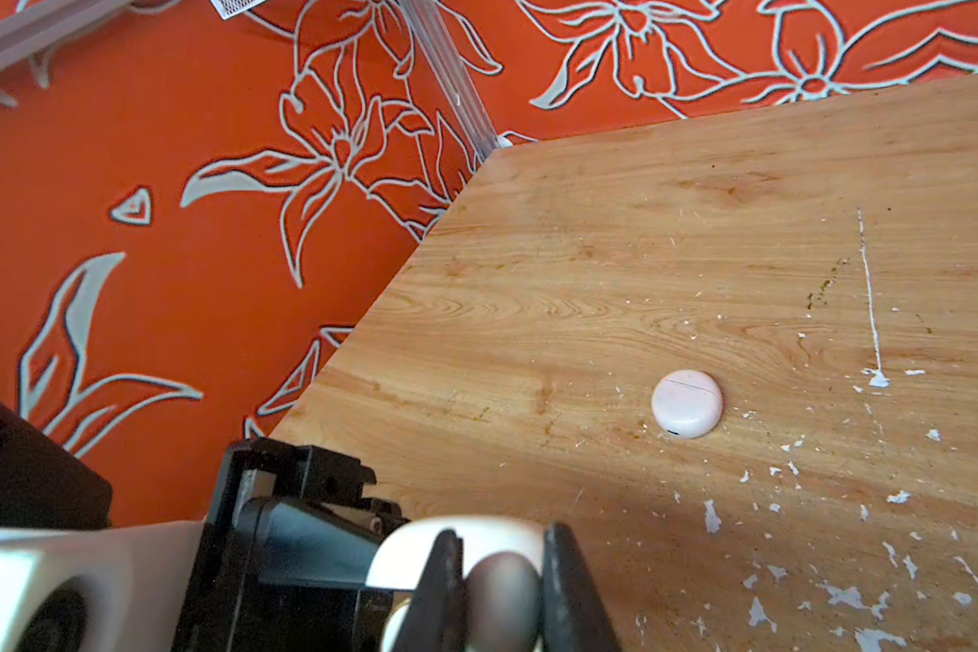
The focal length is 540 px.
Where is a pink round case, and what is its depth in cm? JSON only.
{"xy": [687, 403], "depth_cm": 38.9}
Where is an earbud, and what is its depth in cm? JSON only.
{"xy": [501, 601], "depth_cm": 7.7}
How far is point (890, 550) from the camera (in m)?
0.29
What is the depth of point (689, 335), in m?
0.46
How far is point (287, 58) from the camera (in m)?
0.70
